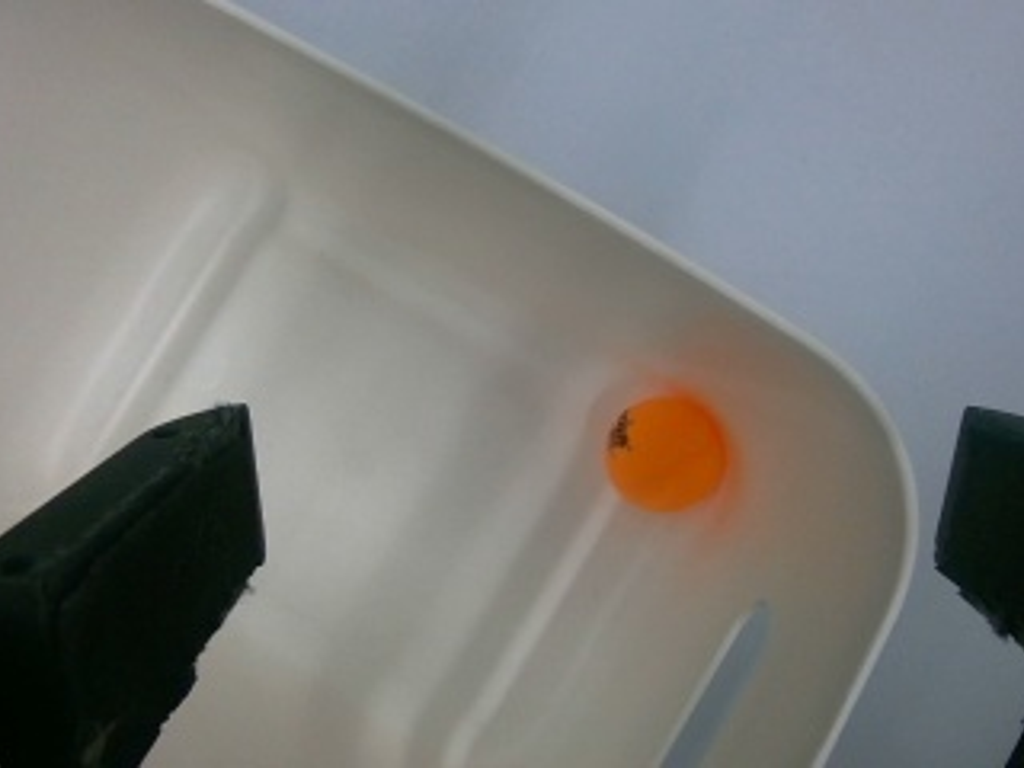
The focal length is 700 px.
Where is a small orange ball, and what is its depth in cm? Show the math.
Location: (667, 449)
Edges: (615, 489), (725, 423)
Apparent size = sqrt((725 - 615)^2 + (489 - 423)^2) = 128 px
Physical size ≈ 4.8 cm
Distance from the camera = focal length * physical size / apparent size = 700 * 4.8 / 128 = 26.2 cm
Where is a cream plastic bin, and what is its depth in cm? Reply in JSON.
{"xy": [388, 321], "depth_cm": 28.0}
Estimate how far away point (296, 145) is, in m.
0.251
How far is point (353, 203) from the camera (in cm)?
27.6
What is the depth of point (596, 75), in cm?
28.6
